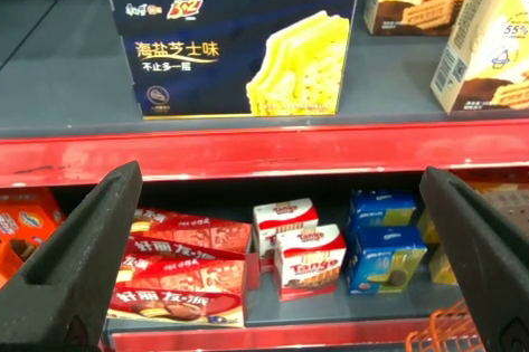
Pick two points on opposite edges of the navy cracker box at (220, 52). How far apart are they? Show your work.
Real span ≈ 16.5 cm
Endpoints: (126, 52), (346, 52)
Span in pixels = 346 - 126 = 220 px
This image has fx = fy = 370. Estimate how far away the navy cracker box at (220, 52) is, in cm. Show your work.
Depth = focal length * real span / span in pixels = 370 * 16.5 / 220 = 27.8 cm
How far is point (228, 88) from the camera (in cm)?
29.3
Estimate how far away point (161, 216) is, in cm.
60.5
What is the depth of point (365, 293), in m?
0.58
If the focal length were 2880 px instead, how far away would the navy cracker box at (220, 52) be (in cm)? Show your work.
Depth = focal length * real span / span in pixels = 2880 * 16.5 / 220 = 216.0 cm
